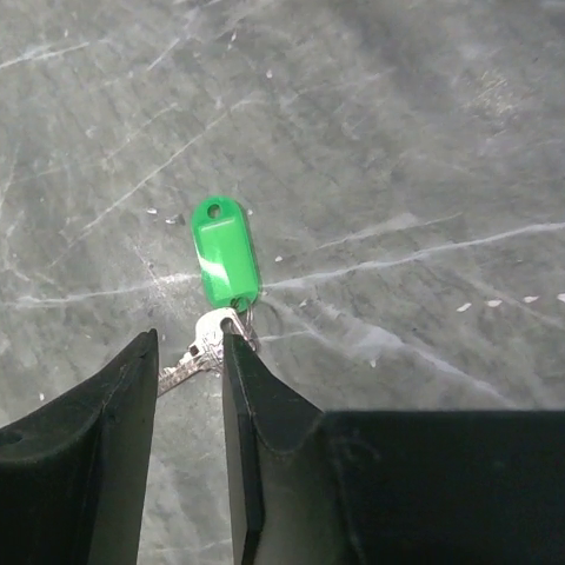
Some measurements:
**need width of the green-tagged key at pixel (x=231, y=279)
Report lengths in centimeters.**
Around 2.2 centimeters.

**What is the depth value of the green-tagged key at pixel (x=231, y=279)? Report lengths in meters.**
Around 0.199 meters.

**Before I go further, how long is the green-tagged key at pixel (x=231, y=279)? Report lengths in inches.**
Around 1.8 inches.

